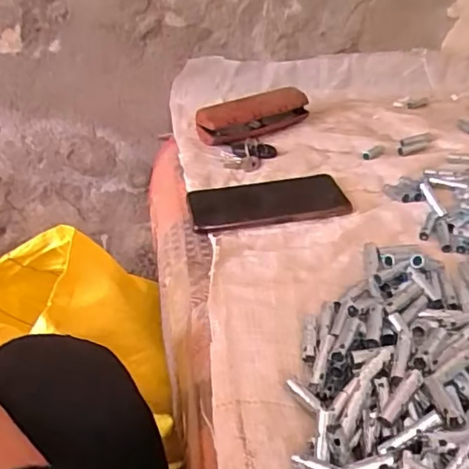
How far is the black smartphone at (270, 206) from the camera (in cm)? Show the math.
Edges: (190, 216), (345, 195)
True size across the line of sight ≈ 16.9 cm
Size in the image = √((345 − 190)² + (216 − 195)²) = 156 px
Focal length ≈ 540 px
Distance = focal length × true size ÷ size in the image = 540 × 16.9 ÷ 156 = 58.5 cm
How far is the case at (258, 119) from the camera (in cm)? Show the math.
Edges: (196, 130), (309, 102)
True size across the line of sight ≈ 16.1 cm
Size in the image = √((309 − 196)² + (130 − 102)²) = 116 px
Distance = focal length × true size ÷ size in the image = 540 × 16.1 ÷ 116 = 74.9 cm
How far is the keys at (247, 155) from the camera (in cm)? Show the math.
Edges: (223, 156), (277, 156)
True size across the line of sight ≈ 6.7 cm
Size in the image = 277 − 223 = 54 px
Distance = focal length × true size ÷ size in the image = 540 × 6.7 ÷ 54 = 67.0 cm
